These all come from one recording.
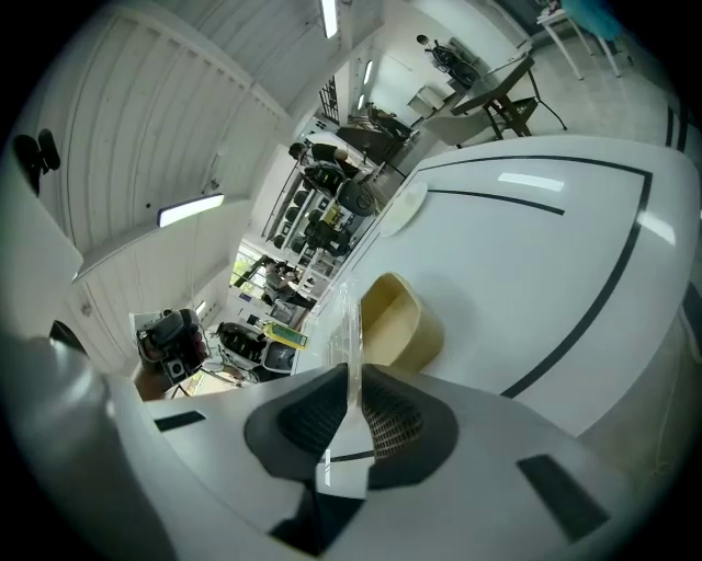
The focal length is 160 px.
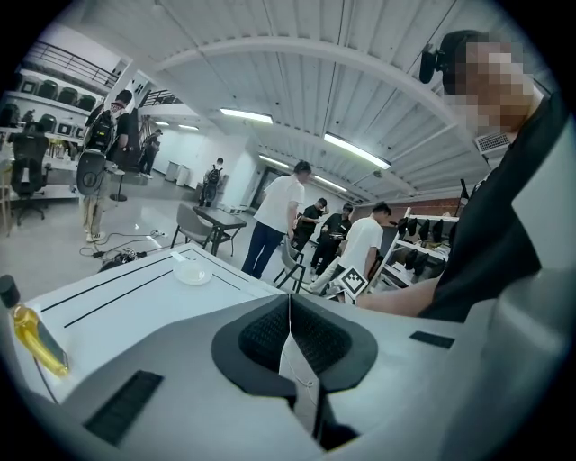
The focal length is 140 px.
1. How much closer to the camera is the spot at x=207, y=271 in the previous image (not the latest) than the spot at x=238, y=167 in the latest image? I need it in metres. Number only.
1.20
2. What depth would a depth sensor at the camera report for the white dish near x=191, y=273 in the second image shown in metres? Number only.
0.47
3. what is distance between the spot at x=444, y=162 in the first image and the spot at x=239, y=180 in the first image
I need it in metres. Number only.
3.95
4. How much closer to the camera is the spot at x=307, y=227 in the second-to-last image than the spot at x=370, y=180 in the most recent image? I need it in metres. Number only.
0.92
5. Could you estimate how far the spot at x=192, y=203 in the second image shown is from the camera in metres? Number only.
3.89
